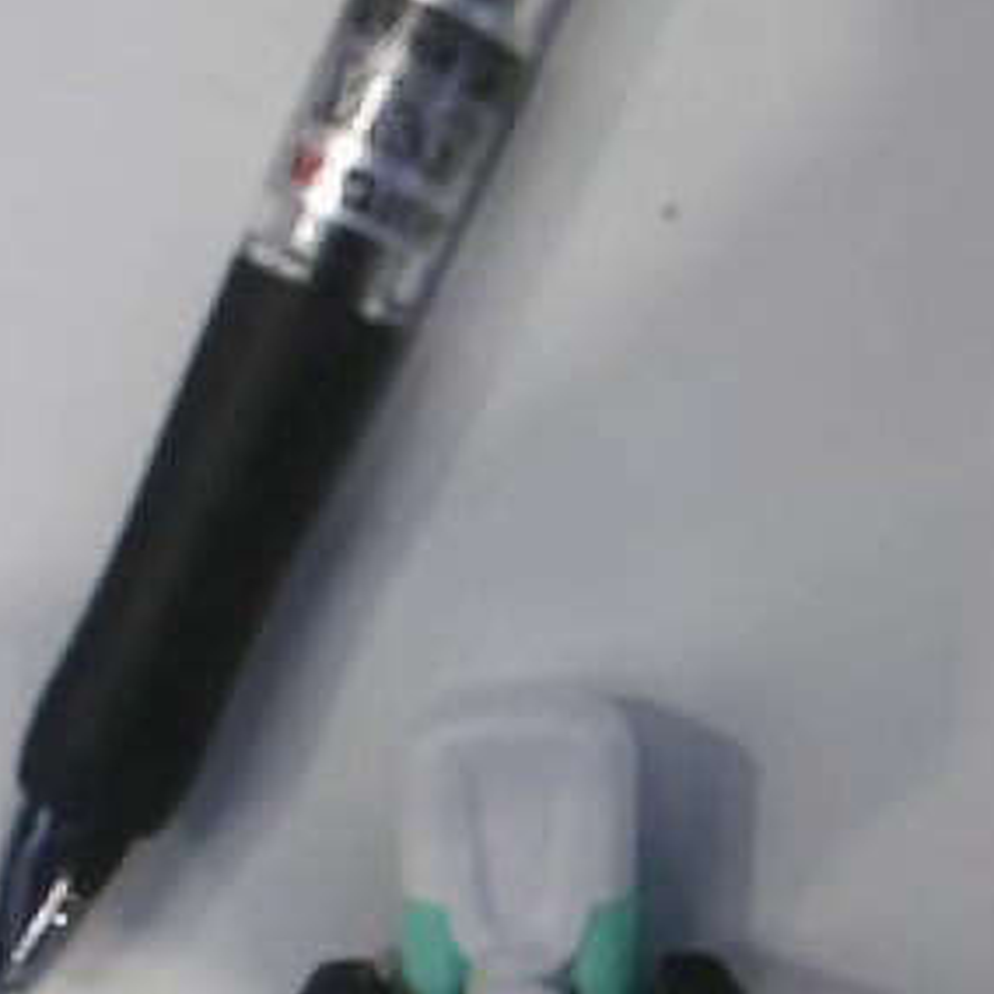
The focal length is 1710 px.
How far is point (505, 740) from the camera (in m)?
0.110
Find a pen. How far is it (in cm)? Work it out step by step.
Pixel: (400, 124)
Opposite edges: (184, 385), (343, 459)
Span in pixels = sqrt((343 - 184)^2 + (459 - 385)^2) = 175 px
Actual span: about 1.1 cm
Distance = focal length * actual span / span in pixels = 1710 * 1.1 / 175 = 10.7 cm
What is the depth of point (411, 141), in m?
0.102
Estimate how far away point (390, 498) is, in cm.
11.6
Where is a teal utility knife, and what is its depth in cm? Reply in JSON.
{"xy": [519, 838], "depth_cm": 10.8}
